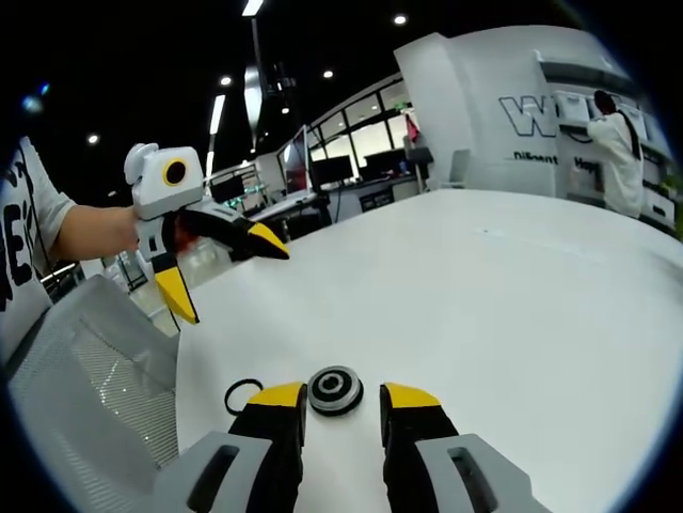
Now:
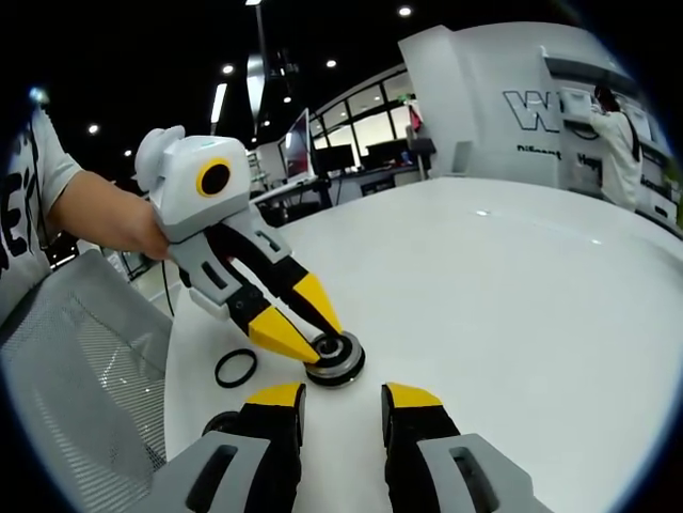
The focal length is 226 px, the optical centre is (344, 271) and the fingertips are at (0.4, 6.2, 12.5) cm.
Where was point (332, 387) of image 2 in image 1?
[333, 417]
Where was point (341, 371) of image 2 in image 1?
[341, 405]
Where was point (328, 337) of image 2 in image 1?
[329, 372]
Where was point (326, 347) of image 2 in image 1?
[327, 383]
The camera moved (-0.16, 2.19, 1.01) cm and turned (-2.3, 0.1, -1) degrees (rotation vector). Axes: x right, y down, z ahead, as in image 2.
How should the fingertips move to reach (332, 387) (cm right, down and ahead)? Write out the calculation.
In image 1: (333, 417)
Lens distortion: too large to triangulate
Depth by eye ≈ 14.0 cm
Right of the camera ≈ -0.8 cm
Down from the camera ≈ 7.9 cm
Offset = (right, down, depth) - fingertips = (-0.8, 7.9, 14.0) - (0.4, 6.2, 12.5) = (-1.2, 1.7, 1.5) cm
Would closing now pinch that exact spot? maybe
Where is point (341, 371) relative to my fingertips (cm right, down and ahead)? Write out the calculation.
In image 1: (341, 405)
Lens distortion: too large to triangulate
Depth by eye ≈ 13.2 cm
Right of the camera ≈ -0.2 cm
Down from the camera ≈ 6.3 cm
Offset = (right, down, depth) - fingertips = (-0.2, 6.3, 13.2) - (0.4, 6.2, 12.5) = (-0.6, 0.1, 0.7) cm
Would closing now pinch that exact spot? maybe
